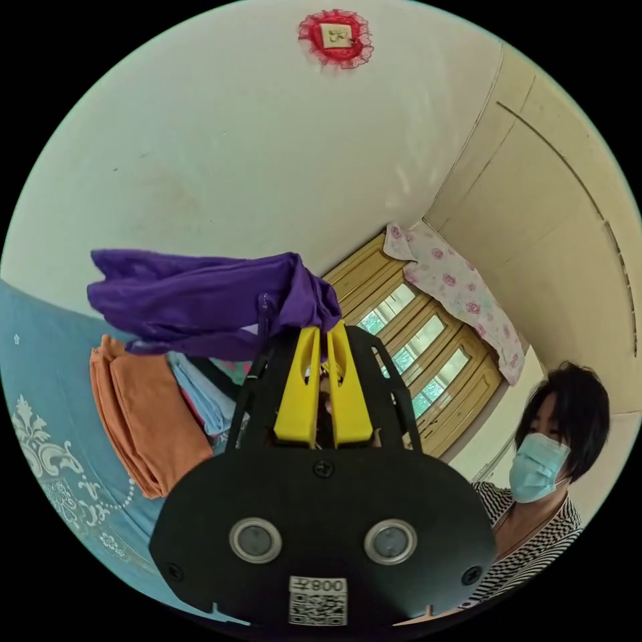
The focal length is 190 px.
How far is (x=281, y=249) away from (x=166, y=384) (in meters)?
0.807

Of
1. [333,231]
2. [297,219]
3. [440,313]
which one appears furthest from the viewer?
[440,313]

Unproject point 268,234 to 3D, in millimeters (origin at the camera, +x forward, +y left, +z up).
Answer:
(775, 248, 410)

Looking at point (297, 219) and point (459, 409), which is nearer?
point (297, 219)

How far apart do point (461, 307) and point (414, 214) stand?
1.254 m

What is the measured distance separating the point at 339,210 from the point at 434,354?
50.56 inches

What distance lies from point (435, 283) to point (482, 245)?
121.2 cm

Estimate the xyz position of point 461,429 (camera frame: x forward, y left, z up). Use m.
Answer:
(1.202, -1.204, -0.912)

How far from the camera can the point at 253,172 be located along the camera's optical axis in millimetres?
471

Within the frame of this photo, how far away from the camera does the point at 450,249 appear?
1524 mm

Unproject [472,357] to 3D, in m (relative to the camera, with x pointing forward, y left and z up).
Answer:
(1.327, -1.320, -0.291)

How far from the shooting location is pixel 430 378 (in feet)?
4.361

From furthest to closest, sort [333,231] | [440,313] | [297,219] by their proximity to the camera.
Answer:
1. [440,313]
2. [333,231]
3. [297,219]

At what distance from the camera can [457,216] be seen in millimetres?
1749

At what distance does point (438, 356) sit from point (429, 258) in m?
0.860

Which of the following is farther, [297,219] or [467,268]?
[467,268]

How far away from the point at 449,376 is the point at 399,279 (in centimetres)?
93.1

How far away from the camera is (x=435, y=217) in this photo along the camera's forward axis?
82.72 inches

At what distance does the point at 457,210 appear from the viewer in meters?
1.696

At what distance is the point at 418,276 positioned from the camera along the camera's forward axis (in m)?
1.431

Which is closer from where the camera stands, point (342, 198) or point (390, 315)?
point (342, 198)

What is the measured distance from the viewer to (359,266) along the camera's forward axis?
150.7 cm

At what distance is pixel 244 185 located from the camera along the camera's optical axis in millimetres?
494
